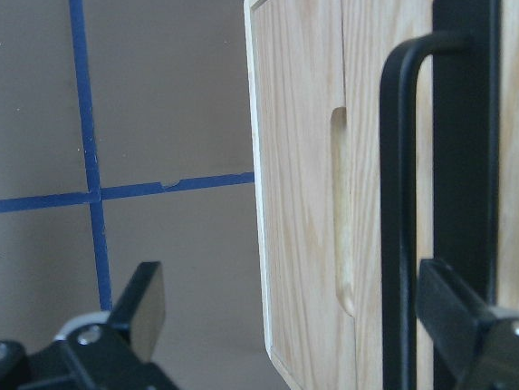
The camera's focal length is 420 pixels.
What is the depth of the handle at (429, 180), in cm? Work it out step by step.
Physical size ≈ 3.9 cm
Opposite edges: (380, 180), (496, 181)
Apparent size = sqrt((496 - 380)^2 + (181 - 180)^2) = 116 px
Depth = focal length * physical size / apparent size = 420 * 3.9 / 116 = 14.1 cm
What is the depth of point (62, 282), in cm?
34.2
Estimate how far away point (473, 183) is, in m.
0.15
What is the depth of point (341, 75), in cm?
23.5
